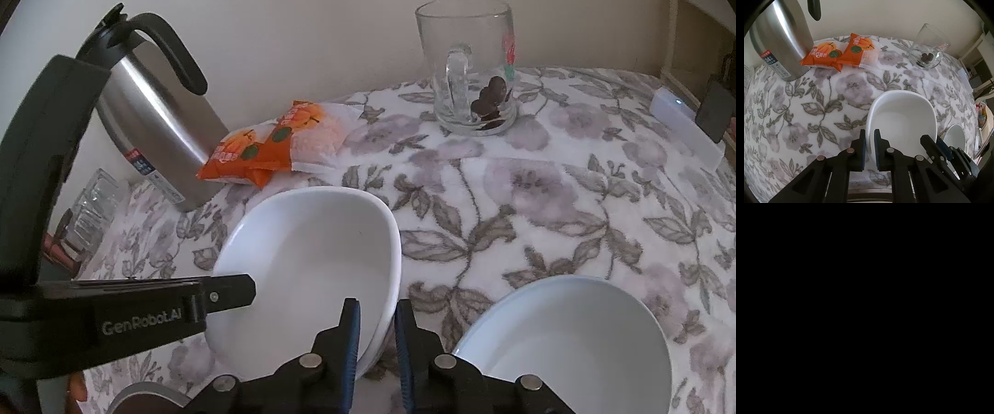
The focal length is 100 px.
the white bowl at (902, 118) range from camera:
16.7 cm
camera range to the spot at (855, 100):
18.0 cm
the spot at (854, 159) z distance from camera:
7.2 cm
the flowered tablecloth at (798, 109) depth value:
16.3 cm
direct distance the white bowl at (902, 118)–the flowered tablecloth at (798, 109):
20.8 cm
depth reading for the spot at (799, 92):
17.2 cm
the spot at (873, 71) depth from viewpoint:
19.9 cm
distance camera to the spot at (878, 89):
19.1 cm
